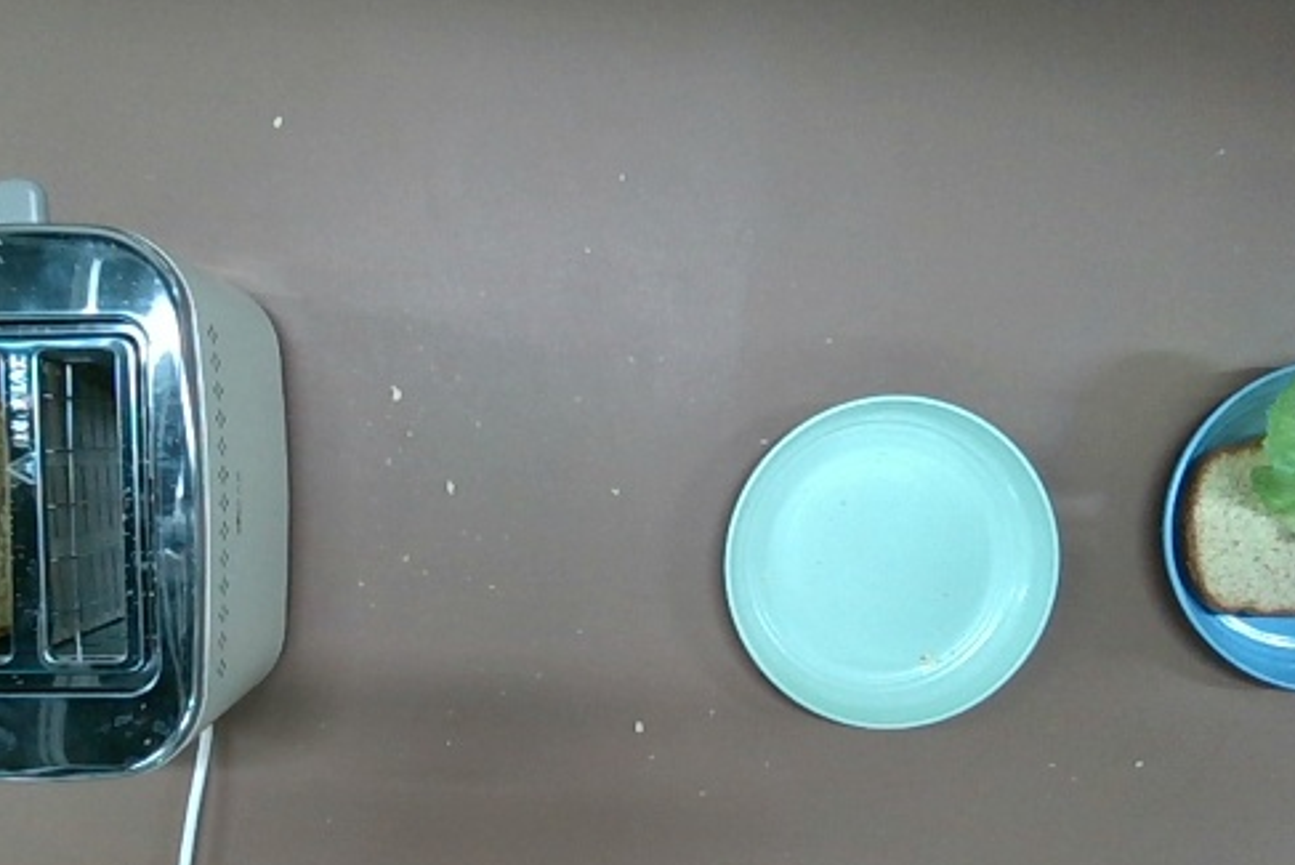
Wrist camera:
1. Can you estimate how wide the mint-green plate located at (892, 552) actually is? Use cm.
about 19.7 centimetres
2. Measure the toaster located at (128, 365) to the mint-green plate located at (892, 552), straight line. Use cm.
about 44.4 centimetres
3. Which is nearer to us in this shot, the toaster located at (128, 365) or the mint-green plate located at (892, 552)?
the toaster
